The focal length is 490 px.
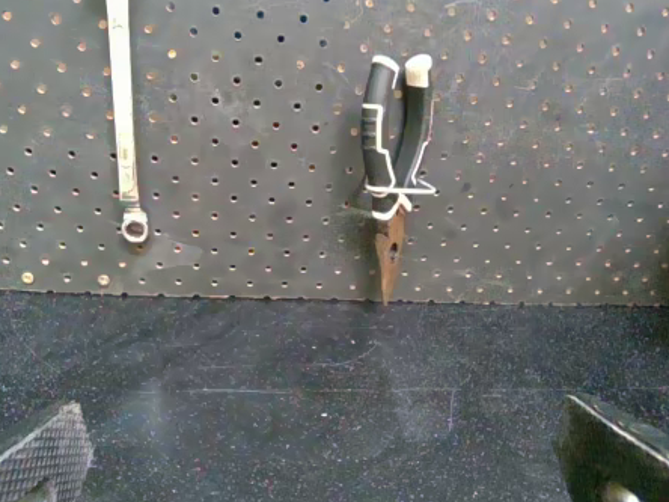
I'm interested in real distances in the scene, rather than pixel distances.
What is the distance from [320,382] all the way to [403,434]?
5.9 centimetres

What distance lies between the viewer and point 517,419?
0.300m

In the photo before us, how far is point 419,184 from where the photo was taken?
0.341 metres

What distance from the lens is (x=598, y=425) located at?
0.087m

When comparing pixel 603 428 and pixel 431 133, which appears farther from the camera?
pixel 431 133

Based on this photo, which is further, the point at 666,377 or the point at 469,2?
the point at 666,377

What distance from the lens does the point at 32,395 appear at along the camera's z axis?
0.266 metres

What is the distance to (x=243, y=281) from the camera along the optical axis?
14.13 inches

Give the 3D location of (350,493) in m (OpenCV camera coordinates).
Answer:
(0.008, 0.121, 0.244)

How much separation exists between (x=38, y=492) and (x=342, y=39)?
0.918 ft

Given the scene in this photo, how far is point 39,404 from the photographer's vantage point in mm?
262

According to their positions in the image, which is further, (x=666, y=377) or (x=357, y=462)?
(x=666, y=377)

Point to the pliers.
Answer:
[395, 166]

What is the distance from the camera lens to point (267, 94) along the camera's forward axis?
0.304 m

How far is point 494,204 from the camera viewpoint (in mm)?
361

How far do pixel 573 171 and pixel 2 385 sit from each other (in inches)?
15.59

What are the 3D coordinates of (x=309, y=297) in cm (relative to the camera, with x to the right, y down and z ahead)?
(-1.9, 3.6, 37.3)

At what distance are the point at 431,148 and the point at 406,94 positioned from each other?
4.3 centimetres
